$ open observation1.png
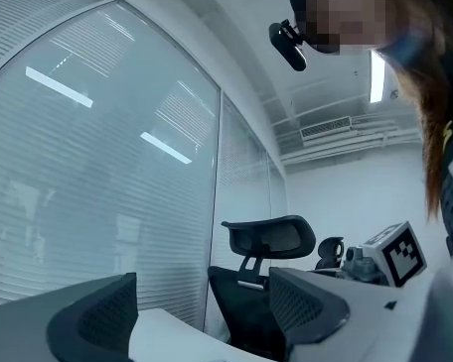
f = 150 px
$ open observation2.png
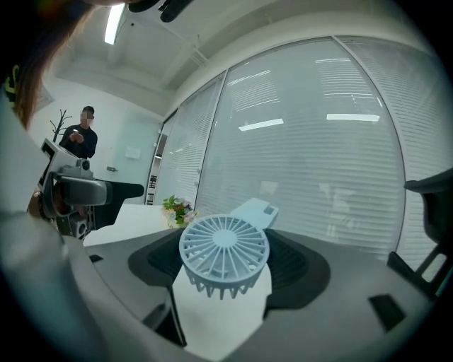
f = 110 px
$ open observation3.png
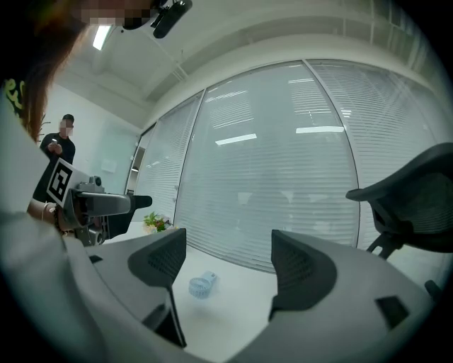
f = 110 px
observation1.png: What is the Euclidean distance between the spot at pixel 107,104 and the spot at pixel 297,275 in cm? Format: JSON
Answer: {"result_cm": 67.3}
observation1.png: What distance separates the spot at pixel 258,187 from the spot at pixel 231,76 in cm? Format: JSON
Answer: {"result_cm": 128.3}
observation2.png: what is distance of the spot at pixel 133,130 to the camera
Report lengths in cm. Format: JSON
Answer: {"result_cm": 171.9}
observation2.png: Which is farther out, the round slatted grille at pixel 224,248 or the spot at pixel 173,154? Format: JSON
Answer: {"result": "spot at pixel 173,154"}
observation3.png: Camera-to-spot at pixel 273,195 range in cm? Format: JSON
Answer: {"result_cm": 47.9}
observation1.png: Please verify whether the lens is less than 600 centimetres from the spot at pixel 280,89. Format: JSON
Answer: {"result": true}
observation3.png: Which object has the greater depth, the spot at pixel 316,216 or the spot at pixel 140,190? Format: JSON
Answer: {"result": "spot at pixel 140,190"}
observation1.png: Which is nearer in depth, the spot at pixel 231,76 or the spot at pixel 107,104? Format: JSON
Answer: {"result": "spot at pixel 107,104"}
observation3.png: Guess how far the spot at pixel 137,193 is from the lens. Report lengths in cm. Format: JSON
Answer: {"result_cm": 121.7}
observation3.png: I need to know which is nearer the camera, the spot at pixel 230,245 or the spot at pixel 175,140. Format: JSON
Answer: {"result": "spot at pixel 230,245"}
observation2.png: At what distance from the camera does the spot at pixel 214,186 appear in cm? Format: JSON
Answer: {"result_cm": 66.9}
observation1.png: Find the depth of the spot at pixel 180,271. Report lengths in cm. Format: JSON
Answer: {"result_cm": 55.8}
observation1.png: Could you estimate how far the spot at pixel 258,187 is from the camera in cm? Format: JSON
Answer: {"result_cm": 153.4}
